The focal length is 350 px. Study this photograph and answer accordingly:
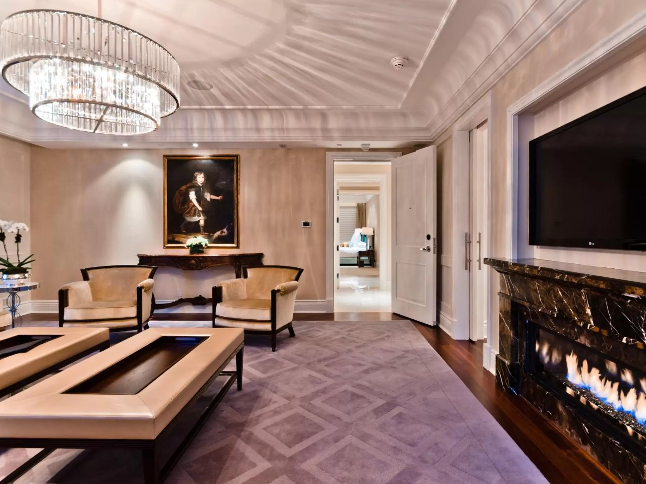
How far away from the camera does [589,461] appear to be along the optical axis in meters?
1.79

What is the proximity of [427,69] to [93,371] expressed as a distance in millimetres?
3621

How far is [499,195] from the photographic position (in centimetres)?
292

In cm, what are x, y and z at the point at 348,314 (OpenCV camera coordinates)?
(37, 107, 514)

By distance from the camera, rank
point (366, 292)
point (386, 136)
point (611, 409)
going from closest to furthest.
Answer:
point (611, 409) < point (386, 136) < point (366, 292)

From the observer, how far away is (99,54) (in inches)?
87.7

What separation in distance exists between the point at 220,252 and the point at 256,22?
10.8 ft

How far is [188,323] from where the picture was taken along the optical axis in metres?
4.57

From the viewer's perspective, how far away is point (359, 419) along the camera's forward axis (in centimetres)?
218

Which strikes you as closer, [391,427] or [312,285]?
[391,427]

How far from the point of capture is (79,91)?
237cm

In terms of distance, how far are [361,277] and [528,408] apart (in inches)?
277

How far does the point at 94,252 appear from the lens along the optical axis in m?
5.29

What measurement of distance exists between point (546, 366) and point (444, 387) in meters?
0.71

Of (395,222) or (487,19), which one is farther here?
(395,222)

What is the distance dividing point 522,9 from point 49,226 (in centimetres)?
634

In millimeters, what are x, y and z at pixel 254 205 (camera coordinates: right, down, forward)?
(-1051, -554, 5329)

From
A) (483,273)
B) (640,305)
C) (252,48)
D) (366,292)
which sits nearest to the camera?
(640,305)

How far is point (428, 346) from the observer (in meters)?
3.63

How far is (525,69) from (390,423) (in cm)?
264

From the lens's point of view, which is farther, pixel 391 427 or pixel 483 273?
pixel 483 273

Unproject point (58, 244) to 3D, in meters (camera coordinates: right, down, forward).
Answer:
(-4.02, 0.04, 5.28)

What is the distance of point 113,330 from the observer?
3.58 metres
